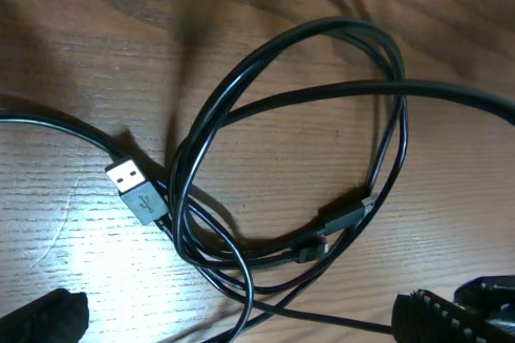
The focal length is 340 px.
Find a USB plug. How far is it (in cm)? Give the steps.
Position in the image: (138, 194)
Edge pixels: (115, 162), (157, 218)
Apparent span = √((157 - 115)² + (218 - 162)²) = 70 px
Real span ≈ 3.1 cm
Distance = focal length · real span / apparent span = 340 · 3.1 / 70 = 15.1 cm
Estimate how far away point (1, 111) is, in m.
0.124
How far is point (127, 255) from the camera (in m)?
0.170
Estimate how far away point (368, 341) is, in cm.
29.0
